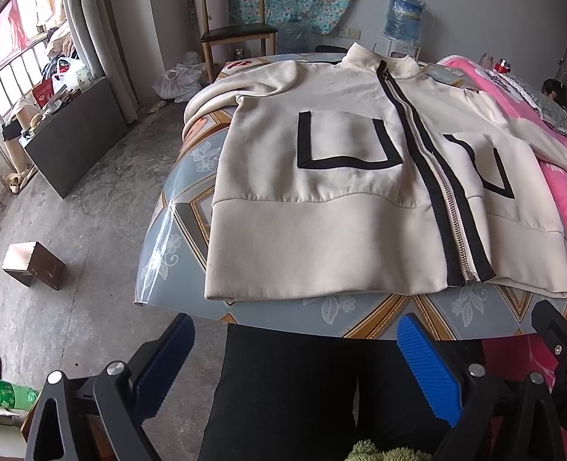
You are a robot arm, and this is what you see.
Measure the spot at pixel (494, 185) to the spot at pixel (335, 90), straight line. -> The actual distance between the spot at pixel (494, 185) and the spot at pixel (335, 90) is close to 25.5 centimeters.
what depth is the spot at pixel (192, 234) at -> The spot at pixel (192, 234) lies at roughly 21.1 centimeters from the camera.
dist the spot at pixel (141, 141) to the spot at pixel (80, 212)? -> A straight line from the spot at pixel (141, 141) to the spot at pixel (80, 212) would be 49.0 centimeters long.
What's the z-distance of the spot at pixel (494, 185) from the camera? -> Along the camera's viewing axis, the spot at pixel (494, 185) is 20.9 centimeters out.
what depth is the spot at pixel (141, 141) at -> The distance between the lens and the spot at pixel (141, 141) is 112.0 centimeters.
